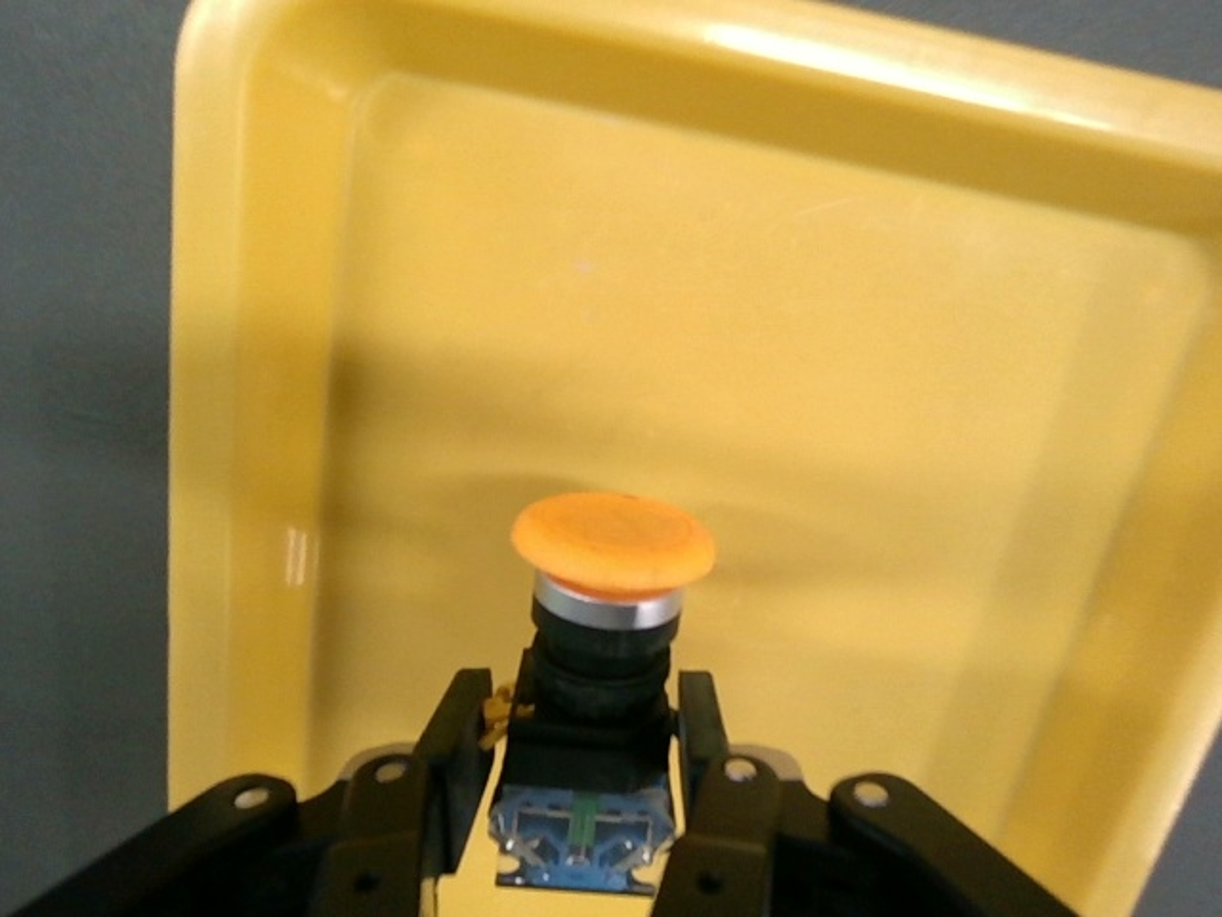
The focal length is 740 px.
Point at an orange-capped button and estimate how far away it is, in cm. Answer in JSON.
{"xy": [611, 543], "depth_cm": 13.9}
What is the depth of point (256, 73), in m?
0.14
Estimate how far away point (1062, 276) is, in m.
0.18
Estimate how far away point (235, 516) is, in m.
0.17
